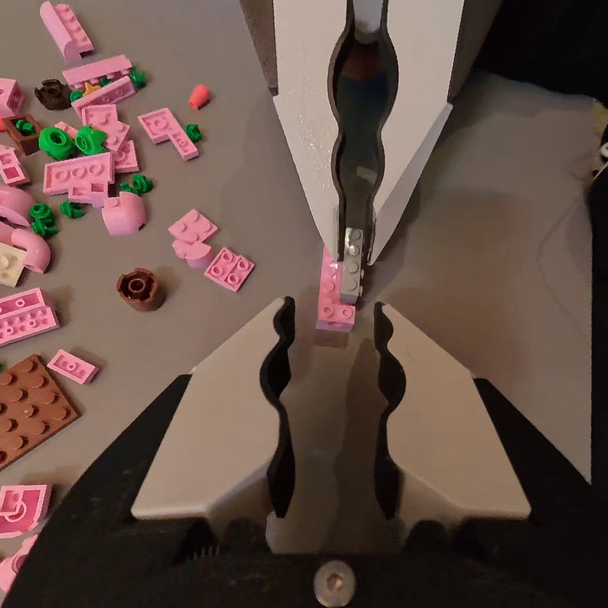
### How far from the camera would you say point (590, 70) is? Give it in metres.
It's 0.221 metres away.

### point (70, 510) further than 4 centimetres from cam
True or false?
true

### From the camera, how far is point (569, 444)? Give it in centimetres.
It's about 14.4 centimetres away.

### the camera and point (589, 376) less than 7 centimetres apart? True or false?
false

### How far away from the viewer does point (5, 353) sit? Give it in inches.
Its depth is about 6.2 inches.

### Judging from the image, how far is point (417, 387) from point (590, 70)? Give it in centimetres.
Estimated: 26.2 centimetres.

